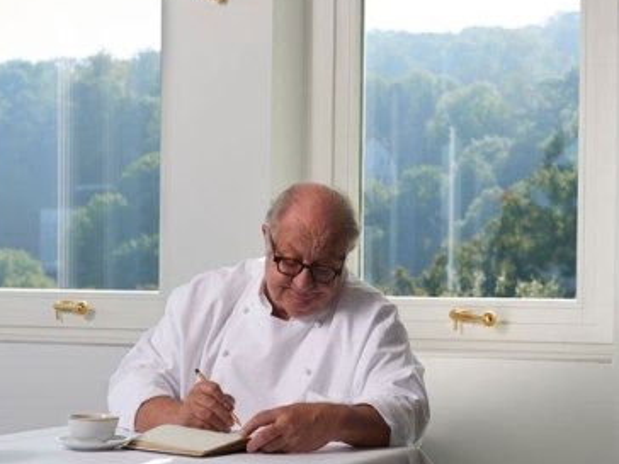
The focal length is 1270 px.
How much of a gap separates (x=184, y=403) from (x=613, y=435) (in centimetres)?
114

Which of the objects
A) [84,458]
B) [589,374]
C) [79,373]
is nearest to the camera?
[84,458]

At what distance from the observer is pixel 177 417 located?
2.67 m

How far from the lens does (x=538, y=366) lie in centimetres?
322

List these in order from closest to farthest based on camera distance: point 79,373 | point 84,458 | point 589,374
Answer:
point 84,458 → point 589,374 → point 79,373

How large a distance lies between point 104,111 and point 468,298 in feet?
4.36

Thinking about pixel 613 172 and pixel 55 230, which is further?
pixel 55 230

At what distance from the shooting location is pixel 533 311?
3.42 metres

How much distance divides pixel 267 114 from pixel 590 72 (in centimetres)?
90

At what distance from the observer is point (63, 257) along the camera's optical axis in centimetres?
415

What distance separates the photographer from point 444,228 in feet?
11.8

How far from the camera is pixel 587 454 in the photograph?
3.16 meters

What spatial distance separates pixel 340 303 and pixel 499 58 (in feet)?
3.37

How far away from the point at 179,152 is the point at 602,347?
136 centimetres

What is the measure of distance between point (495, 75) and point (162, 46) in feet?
3.32

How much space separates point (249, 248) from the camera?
3637 mm

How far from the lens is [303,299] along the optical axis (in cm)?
282

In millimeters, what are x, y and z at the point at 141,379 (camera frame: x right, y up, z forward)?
(-378, -335, 2896)

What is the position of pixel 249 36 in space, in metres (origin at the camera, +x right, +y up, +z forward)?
(-0.17, 0.56, 3.65)

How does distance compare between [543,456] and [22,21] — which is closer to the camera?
[543,456]

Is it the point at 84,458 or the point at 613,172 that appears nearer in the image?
the point at 84,458

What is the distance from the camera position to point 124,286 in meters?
4.02

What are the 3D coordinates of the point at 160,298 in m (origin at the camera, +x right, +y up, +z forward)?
(-0.45, -0.20, 3.86)
